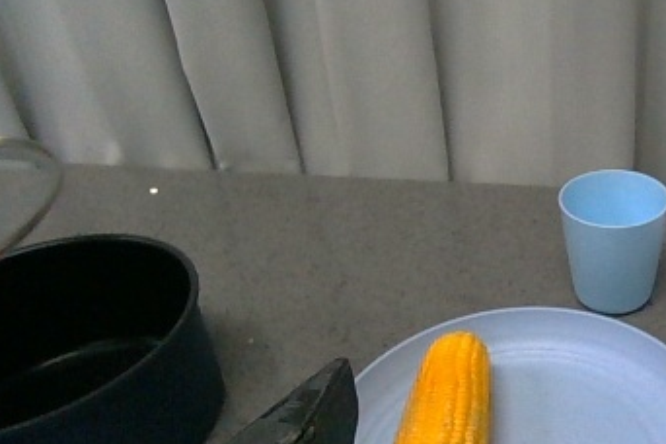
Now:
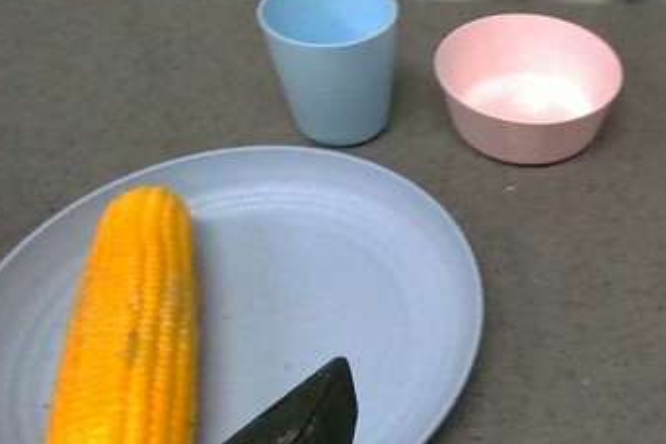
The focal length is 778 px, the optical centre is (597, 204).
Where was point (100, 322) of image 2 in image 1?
[422, 435]
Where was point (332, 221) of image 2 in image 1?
[599, 378]
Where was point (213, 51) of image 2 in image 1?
[512, 228]
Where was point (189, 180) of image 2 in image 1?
[489, 330]
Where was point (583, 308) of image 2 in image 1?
out of view
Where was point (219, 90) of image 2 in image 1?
[514, 260]
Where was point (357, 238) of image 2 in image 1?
[620, 395]
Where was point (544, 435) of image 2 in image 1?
out of view
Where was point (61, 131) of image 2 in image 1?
[396, 284]
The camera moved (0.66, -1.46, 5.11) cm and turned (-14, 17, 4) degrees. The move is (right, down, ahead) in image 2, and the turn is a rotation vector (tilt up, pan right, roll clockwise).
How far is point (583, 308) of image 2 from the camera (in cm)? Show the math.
Same point in image 1: out of view, so can't triangulate
Depth ≈ 41.5 cm
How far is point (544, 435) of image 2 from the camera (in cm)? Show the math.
Same point in image 1: out of view, so can't triangulate
Depth ≈ 35.7 cm
